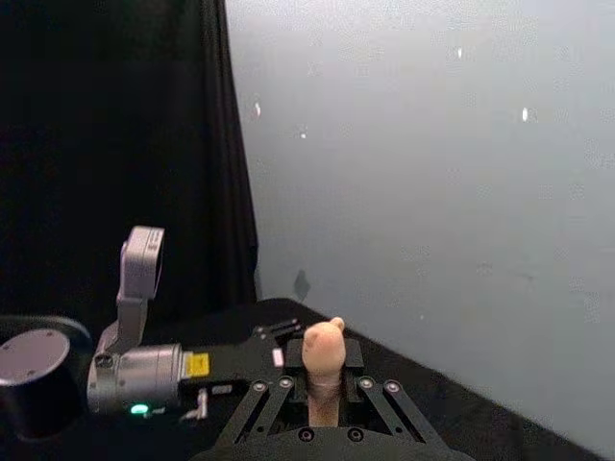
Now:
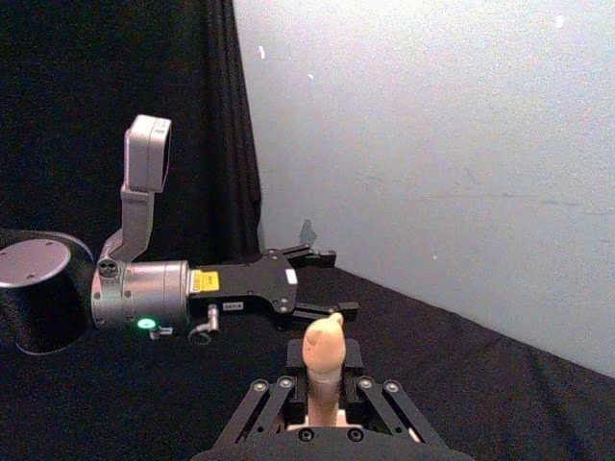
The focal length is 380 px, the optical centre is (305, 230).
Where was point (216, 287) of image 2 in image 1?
[206, 371]
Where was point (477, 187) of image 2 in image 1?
[459, 256]
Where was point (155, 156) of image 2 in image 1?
[148, 268]
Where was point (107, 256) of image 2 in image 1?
[103, 351]
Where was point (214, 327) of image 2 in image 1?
[203, 413]
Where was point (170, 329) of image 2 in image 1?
[163, 409]
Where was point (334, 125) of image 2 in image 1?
[326, 184]
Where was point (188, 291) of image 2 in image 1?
[180, 377]
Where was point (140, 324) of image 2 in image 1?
[133, 410]
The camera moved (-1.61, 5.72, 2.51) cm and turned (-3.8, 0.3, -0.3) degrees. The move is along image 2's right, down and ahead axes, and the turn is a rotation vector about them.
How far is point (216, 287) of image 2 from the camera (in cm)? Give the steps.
Same point in image 1: (206, 371)
Lens distortion: small
Corrected for the turn = (206, 371) rotated by (3.8, -0.3, 0.3) degrees = (205, 343)
Shift in y = 343 − 287 = 56 px
Pixels from centre = 343 − 230 = 113 px
Depth = (focal length × move down − pixels from centre × move ahead) / shift = (380 × 5.72 − 113 × 2.51) / 56 = (2173.6 − 283.63) / 56 = 1889.97 / 56 = 33.7 cm
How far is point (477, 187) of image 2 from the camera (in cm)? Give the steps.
Same point in image 1: (459, 256)
Lens distortion: small
Corrected for the turn = (459, 256) rotated by (3.8, -0.3, 0.3) degrees = (456, 232)
Shift in y = 232 − 187 = 45 px
Pixels from centre = 232 − 230 = 2 px
Depth = (focal length × move down − pixels from centre × move ahead) / shift = (380 × 5.72 − 2 × 2.51) / 45 = (2173.6 − 5.02) / 45 = 2168.58 / 45 = 48.2 cm
